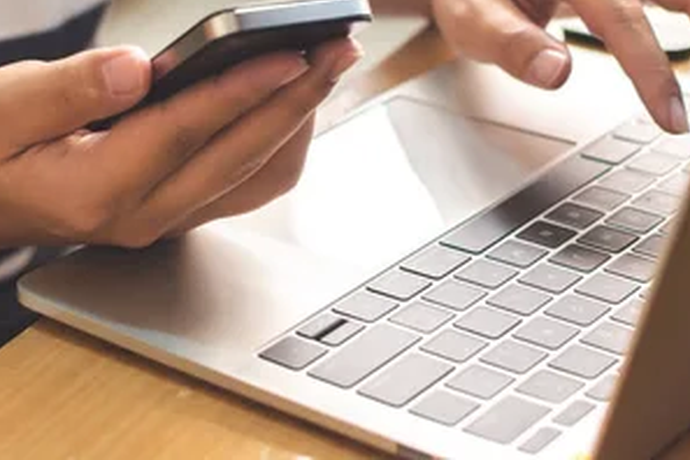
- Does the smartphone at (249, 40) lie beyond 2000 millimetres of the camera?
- no
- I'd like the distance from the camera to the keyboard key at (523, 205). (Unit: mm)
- Close to 1264 millimetres.
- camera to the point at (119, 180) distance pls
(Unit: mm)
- Looks like 1171 millimetres.
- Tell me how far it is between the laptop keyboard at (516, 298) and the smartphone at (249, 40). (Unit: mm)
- approx 174 millimetres
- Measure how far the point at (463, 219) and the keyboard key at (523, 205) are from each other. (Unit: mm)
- My estimate is 33 millimetres.
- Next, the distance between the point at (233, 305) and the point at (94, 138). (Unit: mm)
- Estimated: 94 millimetres.
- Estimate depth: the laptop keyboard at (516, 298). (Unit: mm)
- It's about 1179 millimetres away.
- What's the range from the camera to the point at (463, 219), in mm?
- Looks like 1250 millimetres.
